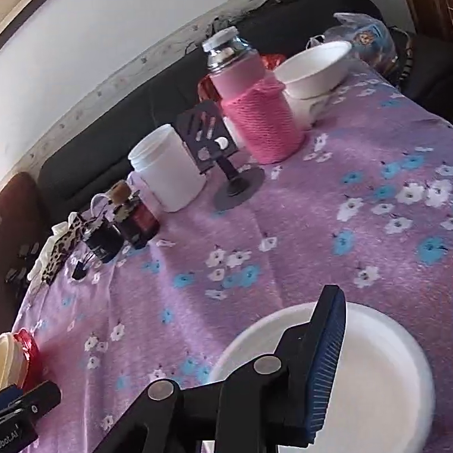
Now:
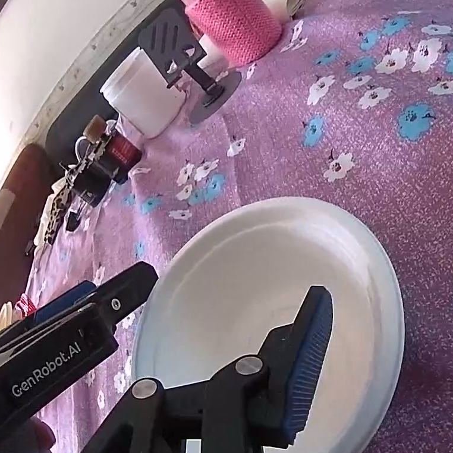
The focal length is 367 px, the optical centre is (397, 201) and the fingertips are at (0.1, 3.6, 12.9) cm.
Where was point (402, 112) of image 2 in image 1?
[422, 241]
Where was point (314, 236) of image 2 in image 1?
[355, 330]
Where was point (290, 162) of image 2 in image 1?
[323, 266]
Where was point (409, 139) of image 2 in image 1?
[427, 263]
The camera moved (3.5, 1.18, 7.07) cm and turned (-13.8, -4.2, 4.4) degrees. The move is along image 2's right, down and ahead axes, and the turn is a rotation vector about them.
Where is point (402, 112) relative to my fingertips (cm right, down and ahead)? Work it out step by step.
Match in image 1: (422, 241)
Lens distortion: small
Without the rotation = (422, 241) rotated by (13.8, 4.2, -4.4) degrees = (449, 149)
Disparity in x = 449 − 402 = 47 px
Pixels from centre = 449 − 397 = 52 px
Depth = (focal length × move right − pixels from centre × move ahead) ÷ disparity = (367 × 3.5 − 52 × 7.07) ÷ 47 = (1284.5 − 367.64) ÷ 47 = 916.86 ÷ 47 = 19.5 cm
Right of the camera = (x − centre x) × depth ÷ focal length = (402 − 397) × 19.5 ÷ 367 = 0.3 cm
Down from the camera = (y − centre y) × depth ÷ focal length = (112 − 201) × 19.5 ÷ 367 = -4.7 cm
Offset = (right, down, depth) − fingertips = (0.3, -4.7, 19.5) − (0.1, 3.6, 12.9) = (0.2, -8.3, 6.6) cm
Between the fingers? no
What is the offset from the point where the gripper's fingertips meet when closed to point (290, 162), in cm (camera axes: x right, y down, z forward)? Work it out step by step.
Match in image 1: (323, 266)
Lens distortion: small
Without the rotation = (323, 266) rotated by (13.8, 4.2, -4.4) degrees = (353, 181)
Disparity in x = 353 − 290 = 63 px
Pixels from centre = 353 − 397 = -44 px
Depth = (focal length × move right − pixels from centre × move ahead) ÷ disparity = (367 × 3.5 − (-44) × 7.07) ÷ 63 = (1284.5 − (-311.08)) ÷ 63 = 1595.58 ÷ 63 = 25.3 cm
Right of the camera ≈ -7.6 cm
Down from the camera ≈ -2.7 cm
Offset = (right, down, depth) − fingertips = (-7.6, -2.7, 25.3) − (0.1, 3.6, 12.9) = (-7.7, -6.3, 12.4) cm
Between the fingers? no
